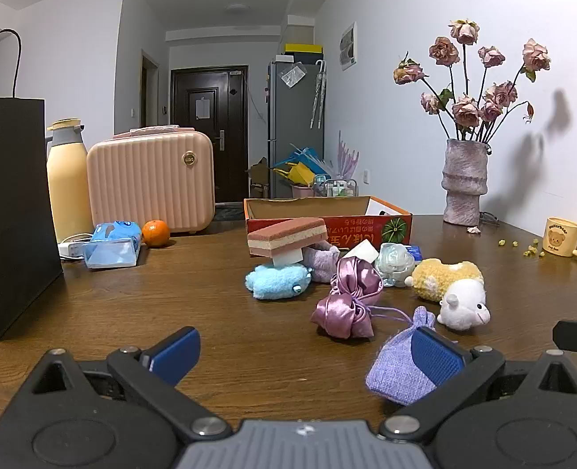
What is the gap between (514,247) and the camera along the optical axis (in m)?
0.657

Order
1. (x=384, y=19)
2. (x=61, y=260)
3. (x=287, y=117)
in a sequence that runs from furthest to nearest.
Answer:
(x=287, y=117) > (x=384, y=19) > (x=61, y=260)

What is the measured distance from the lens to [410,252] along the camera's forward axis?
557 mm

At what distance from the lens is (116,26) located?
7.503 ft

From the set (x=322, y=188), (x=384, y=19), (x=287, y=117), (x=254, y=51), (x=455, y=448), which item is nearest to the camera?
(x=455, y=448)

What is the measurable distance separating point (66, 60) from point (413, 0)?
291.6cm

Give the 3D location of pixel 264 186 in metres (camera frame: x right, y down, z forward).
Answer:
(-0.333, -0.672, 4.608)

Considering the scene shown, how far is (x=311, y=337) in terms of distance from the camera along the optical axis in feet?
1.188

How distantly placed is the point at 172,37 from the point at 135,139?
4569mm

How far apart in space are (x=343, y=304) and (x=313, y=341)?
54 mm

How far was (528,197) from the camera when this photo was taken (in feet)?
2.661

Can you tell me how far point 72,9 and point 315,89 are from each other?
2.696m

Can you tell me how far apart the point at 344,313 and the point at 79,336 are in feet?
1.070

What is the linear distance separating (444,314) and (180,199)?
1.973ft

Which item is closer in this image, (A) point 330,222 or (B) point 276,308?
(B) point 276,308

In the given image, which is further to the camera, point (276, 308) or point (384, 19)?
point (384, 19)

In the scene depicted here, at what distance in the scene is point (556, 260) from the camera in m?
0.563

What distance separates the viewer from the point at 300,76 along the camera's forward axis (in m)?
3.129

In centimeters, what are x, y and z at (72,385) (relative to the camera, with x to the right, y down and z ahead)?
(-5.8, 3.9, 6.7)

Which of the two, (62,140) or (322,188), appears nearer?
(62,140)

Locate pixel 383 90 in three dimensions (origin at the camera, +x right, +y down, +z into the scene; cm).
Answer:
(56.4, -88.5, 182.9)

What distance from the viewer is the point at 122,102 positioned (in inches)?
108.05

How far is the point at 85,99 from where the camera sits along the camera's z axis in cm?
243.0
